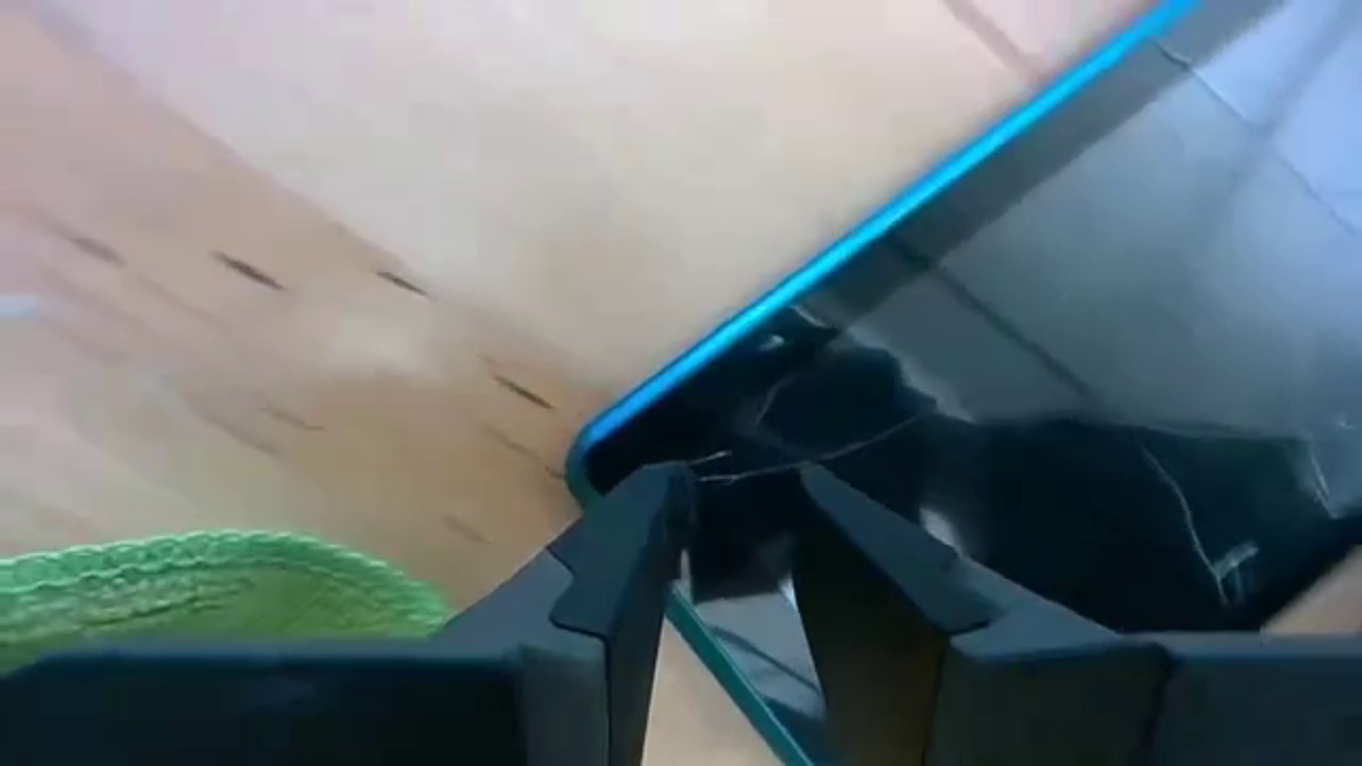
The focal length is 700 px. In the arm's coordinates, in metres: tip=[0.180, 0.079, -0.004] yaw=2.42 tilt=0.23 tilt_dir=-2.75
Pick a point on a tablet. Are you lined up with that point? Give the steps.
Tablet: pixel (1056, 360)
Where the gripper would land: (744, 496)
Offset right in the image ~ 0.051 m
Offset up in the image ~ 0.021 m
Image right, in the arm's axes = (cos(yaw), sin(yaw)) = (cos(2.42), sin(2.42)) = (-0.751, 0.661)
Image up, in the arm's axes = (-sin(yaw), cos(yaw)) = (-0.661, -0.751)
Move = offset right * image right + offset up * image up = 0.051 * (-0.751, 0.661) + 0.021 * (-0.661, -0.751) = (-0.052, 0.018) m
Goal = tip + move = (0.180, 0.079) + (-0.052, 0.018) = (0.128, 0.097) m
Distance to move = sqrt((-0.052)**2 + 0.018**2) = 0.055 m
Lined up (within 0.02 m)? 0.055 >= 0.02, so no
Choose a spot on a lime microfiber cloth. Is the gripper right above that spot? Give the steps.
Lime microfiber cloth: pixel (216, 586)
Where the gripper would land: (744, 496)
Offset right in the image ~ -0.080 m
Offset up in the image ~ -0.012 m
Image right, in the arm's axes = (cos(yaw), sin(yaw)) = (cos(2.42), sin(2.42)) = (-0.751, 0.661)
Image up, in the arm's axes = (-sin(yaw), cos(yaw)) = (-0.661, -0.751)
Move = offset right * image right + offset up * image up = -0.080 * (-0.751, 0.661) + (-0.012) * (-0.661, -0.751) = (0.068, -0.044) m
Goal = tip + move = (0.180, 0.079) + (0.068, -0.044) = (0.248, 0.035) m
Distance to move = sqrt(0.068**2 + (-0.044)**2) = 0.081 m
Lined up (within 0.02 m)? 0.081 >= 0.02, so no
